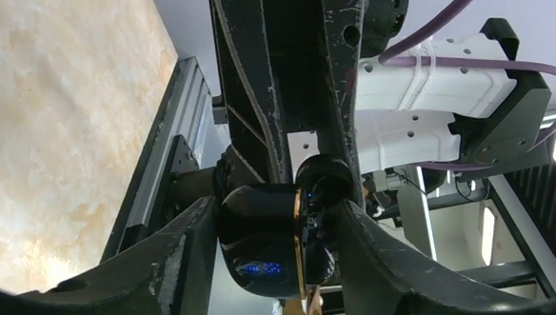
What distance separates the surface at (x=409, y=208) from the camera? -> 44.3 inches
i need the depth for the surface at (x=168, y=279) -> 3.1 inches
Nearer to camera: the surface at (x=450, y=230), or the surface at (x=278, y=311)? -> The surface at (x=278, y=311)
